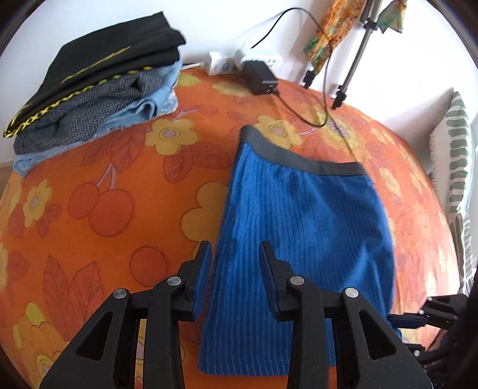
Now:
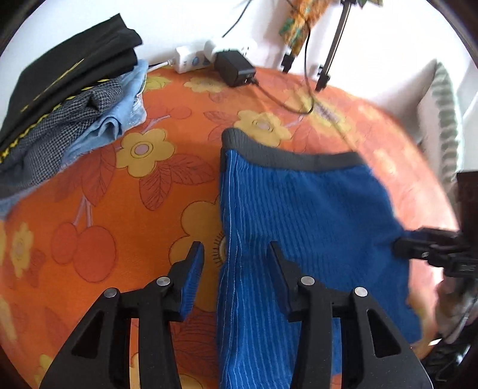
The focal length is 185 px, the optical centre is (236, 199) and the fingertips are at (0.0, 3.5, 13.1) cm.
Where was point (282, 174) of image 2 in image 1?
[287, 171]
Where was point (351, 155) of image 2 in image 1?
[354, 165]
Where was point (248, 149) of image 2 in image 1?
[259, 145]
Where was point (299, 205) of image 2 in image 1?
[298, 199]
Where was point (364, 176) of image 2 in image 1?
[362, 185]
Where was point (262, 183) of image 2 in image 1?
[268, 175]
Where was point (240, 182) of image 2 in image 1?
[248, 171]
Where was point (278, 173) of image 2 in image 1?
[284, 169]
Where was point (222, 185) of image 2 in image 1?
[234, 172]
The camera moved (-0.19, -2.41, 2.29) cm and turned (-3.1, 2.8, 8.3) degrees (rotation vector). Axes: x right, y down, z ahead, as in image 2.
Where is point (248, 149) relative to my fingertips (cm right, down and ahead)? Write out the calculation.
Same point in image 1: (259, 145)
Lens distortion: too large to triangulate
Depth ≈ 16.7 cm
Right of the camera = (x - centre x) * depth / focal length = (248 - 236) * 16.7 / 185 = 1.1 cm
Down from the camera = (y - centre y) * depth / focal length = (149 - 199) * 16.7 / 185 = -4.5 cm
From the fingertips = (right, down, depth) - fingertips = (1.1, -4.5, 16.7) - (0.0, 3.5, 13.1) = (1.1, -8.0, 3.6) cm
Between the fingers? no
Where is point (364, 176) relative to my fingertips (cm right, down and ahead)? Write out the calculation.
Same point in image 1: (362, 185)
Lens distortion: too large to triangulate
Depth ≈ 16.6 cm
Right of the camera ≈ 14.1 cm
Down from the camera ≈ -2.5 cm
From the fingertips = (right, down, depth) - fingertips = (14.1, -2.5, 16.6) - (0.0, 3.5, 13.1) = (14.1, -6.0, 3.5) cm
Between the fingers? no
